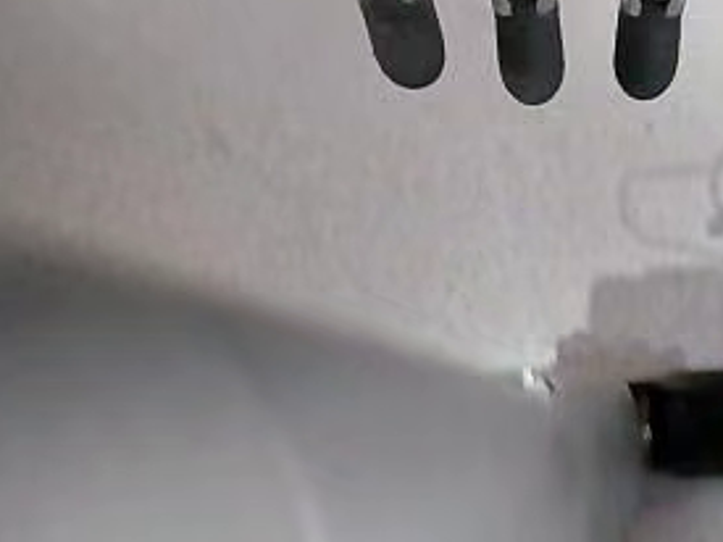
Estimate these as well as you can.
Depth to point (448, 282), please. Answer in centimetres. 58.2
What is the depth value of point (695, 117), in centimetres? 52.9
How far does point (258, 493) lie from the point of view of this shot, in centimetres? 12.9
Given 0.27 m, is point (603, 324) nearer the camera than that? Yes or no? no
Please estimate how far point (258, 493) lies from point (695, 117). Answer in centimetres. 48.6
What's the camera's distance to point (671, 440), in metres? 0.478
